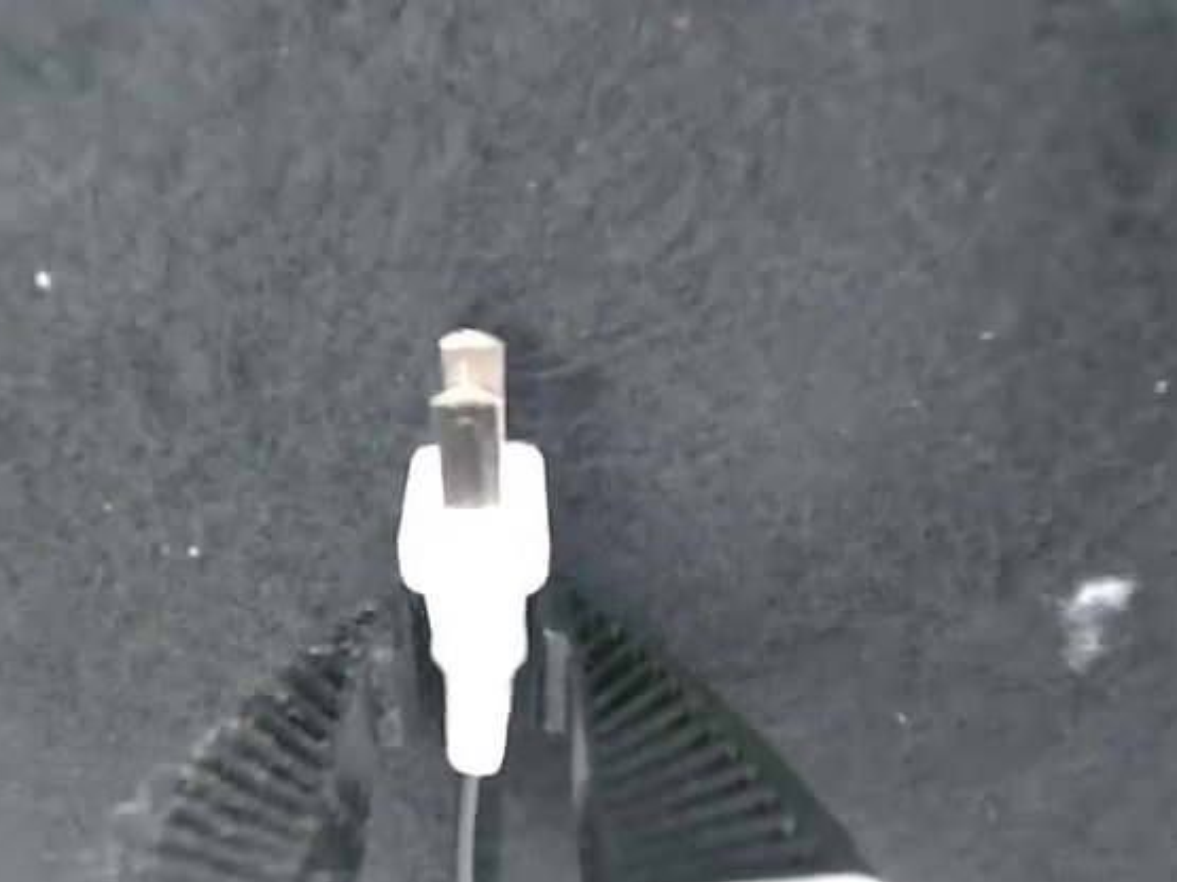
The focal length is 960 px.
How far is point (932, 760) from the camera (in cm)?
12.6
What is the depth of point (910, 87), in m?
0.095
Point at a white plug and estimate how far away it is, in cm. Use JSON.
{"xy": [473, 541], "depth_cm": 9.9}
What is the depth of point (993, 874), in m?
0.134
